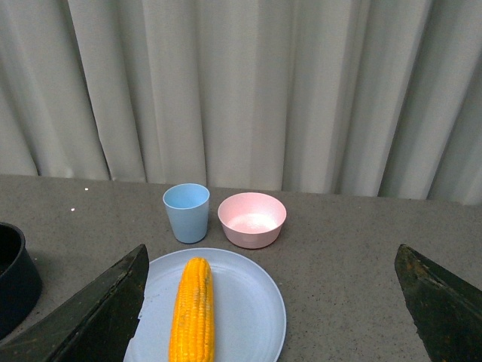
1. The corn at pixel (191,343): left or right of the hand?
left
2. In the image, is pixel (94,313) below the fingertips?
yep
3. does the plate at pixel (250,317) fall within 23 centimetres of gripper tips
nope
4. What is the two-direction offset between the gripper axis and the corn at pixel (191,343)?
left 0.058 metres; down 0.220 metres
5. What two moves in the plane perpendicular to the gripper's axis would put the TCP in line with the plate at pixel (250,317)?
right 0.003 metres; down 0.270 metres
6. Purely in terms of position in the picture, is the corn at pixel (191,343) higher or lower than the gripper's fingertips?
lower
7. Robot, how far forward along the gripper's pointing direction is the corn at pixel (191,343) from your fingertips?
0.104 metres
